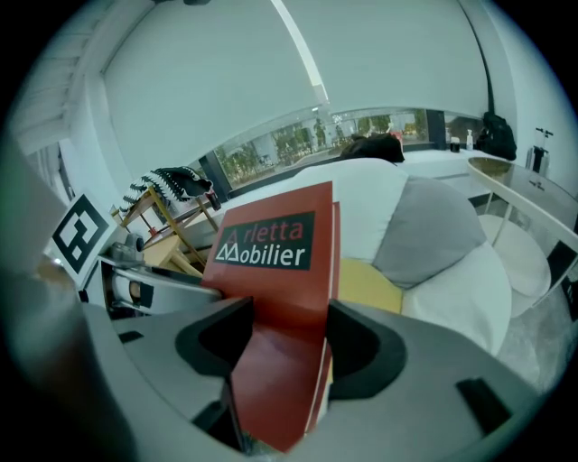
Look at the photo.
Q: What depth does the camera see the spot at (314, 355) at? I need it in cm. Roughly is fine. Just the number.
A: 7
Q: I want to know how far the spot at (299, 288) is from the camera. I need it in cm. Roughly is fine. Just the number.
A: 9
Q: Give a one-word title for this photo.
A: Grasp
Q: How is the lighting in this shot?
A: Soft daylight, with dark corners
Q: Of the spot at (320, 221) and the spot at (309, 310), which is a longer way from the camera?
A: spot at (320, 221)
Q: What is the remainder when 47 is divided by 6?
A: It is 5
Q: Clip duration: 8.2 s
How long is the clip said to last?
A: The clip is said to last 8.2 seconds.
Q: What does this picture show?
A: A gripper holds a red booklet in front of a sofa with pale cushions, in a bright room with large windows and partly lowered blinds.
